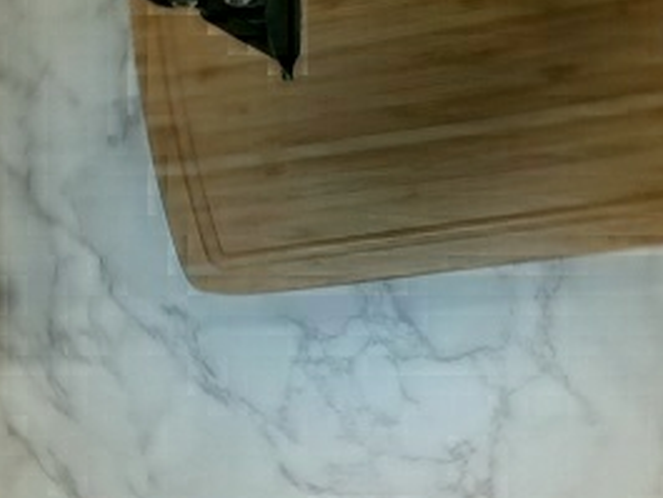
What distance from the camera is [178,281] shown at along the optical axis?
436 millimetres

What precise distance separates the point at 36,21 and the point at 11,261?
0.471ft

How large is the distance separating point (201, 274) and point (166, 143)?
0.246 feet

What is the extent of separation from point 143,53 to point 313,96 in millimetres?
99

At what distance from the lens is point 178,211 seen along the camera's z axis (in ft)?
1.381

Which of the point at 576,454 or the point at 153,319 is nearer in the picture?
the point at 576,454

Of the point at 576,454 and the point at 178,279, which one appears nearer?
the point at 576,454

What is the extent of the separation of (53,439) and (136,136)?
0.583ft

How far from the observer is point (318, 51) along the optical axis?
0.417 meters

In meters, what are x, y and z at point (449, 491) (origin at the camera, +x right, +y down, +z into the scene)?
(0.062, 0.127, 0.409)

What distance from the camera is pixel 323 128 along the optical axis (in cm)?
41.5

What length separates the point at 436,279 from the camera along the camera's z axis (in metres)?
0.417

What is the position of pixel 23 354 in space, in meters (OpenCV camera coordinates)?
(-0.176, 0.060, 0.445)

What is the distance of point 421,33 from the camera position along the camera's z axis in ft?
1.350

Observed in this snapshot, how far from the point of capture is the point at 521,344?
40.9 centimetres

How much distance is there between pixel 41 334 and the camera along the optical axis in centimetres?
44.5

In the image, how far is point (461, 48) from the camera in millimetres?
409

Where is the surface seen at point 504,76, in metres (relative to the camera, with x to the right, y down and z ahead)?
(0.091, -0.091, 0.406)

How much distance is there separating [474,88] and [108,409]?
26.8 cm

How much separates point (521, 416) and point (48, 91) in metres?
0.325
